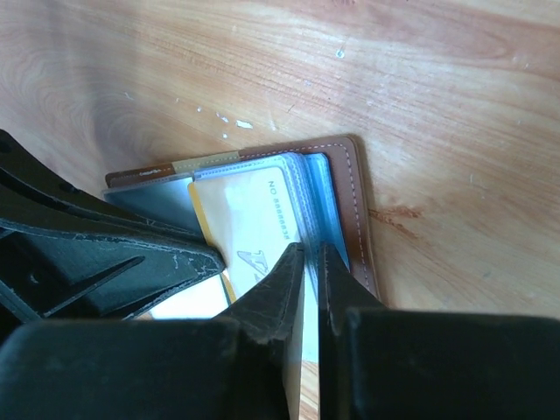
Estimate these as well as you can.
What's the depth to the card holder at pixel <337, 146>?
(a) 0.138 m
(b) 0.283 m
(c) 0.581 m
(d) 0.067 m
(a) 0.138 m
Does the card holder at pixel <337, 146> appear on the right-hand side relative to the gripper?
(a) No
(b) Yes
(b) Yes
